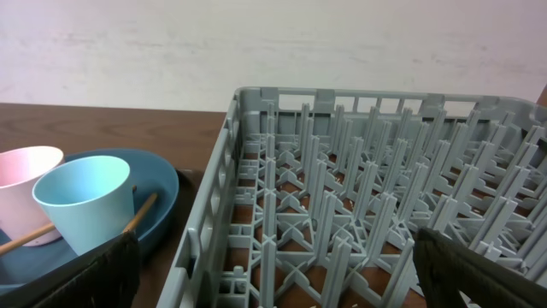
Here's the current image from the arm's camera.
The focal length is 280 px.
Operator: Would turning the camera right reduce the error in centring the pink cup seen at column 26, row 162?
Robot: No
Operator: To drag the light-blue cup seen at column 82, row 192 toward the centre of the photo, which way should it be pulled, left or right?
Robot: Right
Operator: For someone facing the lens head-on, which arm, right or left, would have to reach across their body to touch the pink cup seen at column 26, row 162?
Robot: Left
